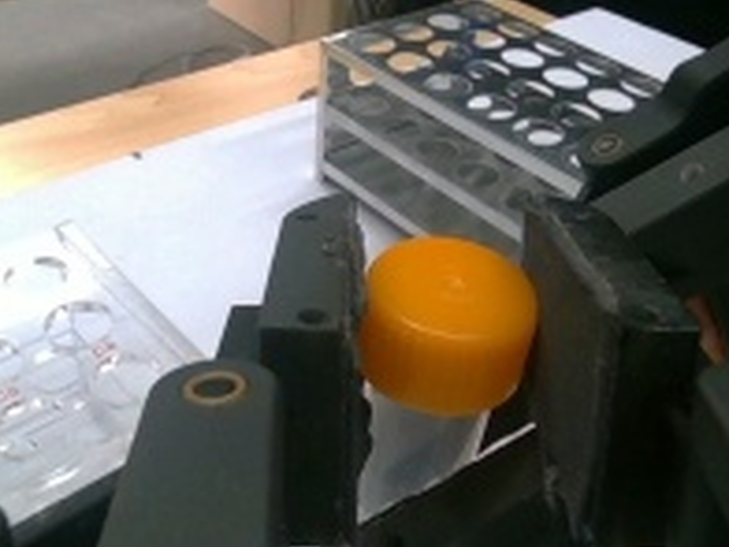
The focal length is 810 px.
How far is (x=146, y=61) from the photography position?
202.8 cm

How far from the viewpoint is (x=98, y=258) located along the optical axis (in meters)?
0.225

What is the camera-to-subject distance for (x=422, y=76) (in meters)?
0.333

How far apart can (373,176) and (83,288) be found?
18.1 cm

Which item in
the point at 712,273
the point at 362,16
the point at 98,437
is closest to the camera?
the point at 712,273

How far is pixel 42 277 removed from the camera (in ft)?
0.715

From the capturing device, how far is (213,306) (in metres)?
0.321

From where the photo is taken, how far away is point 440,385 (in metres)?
0.094

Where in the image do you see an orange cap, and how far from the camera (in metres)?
[448, 321], 0.094 metres

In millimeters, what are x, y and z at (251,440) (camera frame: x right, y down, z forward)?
(-9, 13, 65)

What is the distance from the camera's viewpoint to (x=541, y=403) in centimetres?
9.5

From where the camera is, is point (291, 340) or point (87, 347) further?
point (87, 347)

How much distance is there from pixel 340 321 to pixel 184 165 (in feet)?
1.109

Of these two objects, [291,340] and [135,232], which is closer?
[291,340]

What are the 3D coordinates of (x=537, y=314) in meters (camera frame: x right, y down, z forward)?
(0.021, 0.005, 0.098)

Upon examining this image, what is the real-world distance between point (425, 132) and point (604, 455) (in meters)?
0.276

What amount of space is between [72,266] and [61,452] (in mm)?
63

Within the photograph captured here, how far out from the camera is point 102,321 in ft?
0.676
